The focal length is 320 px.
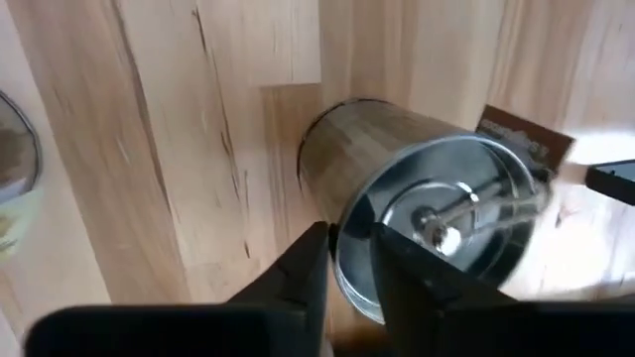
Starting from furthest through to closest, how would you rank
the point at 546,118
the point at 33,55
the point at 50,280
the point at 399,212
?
the point at 546,118 → the point at 50,280 → the point at 33,55 → the point at 399,212

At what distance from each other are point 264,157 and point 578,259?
25.3 cm

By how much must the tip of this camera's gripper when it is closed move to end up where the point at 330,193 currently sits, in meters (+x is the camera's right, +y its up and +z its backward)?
(-0.008, 0.014, -0.001)

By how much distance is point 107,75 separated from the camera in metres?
0.14

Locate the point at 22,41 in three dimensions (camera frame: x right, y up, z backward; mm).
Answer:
(-122, 56, -129)

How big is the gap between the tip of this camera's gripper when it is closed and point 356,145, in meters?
0.03

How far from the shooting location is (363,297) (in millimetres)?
110

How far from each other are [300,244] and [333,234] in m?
0.01

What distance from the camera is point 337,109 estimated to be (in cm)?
16.5

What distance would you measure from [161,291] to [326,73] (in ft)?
0.49

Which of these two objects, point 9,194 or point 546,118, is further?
point 546,118

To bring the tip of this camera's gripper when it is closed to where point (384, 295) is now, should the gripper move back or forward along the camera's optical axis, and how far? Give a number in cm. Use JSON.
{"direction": "back", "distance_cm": 2.2}

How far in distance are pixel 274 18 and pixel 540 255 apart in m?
0.24

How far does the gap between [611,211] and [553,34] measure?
147 millimetres

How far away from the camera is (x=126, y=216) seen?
161 millimetres

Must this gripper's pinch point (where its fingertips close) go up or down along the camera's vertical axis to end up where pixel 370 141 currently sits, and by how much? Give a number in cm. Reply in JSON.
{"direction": "up", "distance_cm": 3.2}

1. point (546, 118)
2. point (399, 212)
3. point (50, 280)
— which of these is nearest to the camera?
point (399, 212)

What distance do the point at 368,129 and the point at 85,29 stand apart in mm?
125

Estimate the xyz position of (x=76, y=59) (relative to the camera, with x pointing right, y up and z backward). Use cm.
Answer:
(-10.5, 5.1, -13.5)

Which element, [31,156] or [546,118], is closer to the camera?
[31,156]

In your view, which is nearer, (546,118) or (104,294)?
(104,294)

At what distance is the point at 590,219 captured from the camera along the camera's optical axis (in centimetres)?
23.6

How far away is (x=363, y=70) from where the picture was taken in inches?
6.49

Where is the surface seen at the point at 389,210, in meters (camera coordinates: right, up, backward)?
(0.022, -0.010, -0.108)

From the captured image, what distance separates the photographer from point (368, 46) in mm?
161

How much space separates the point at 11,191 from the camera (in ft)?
0.48

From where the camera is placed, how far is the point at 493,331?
43mm
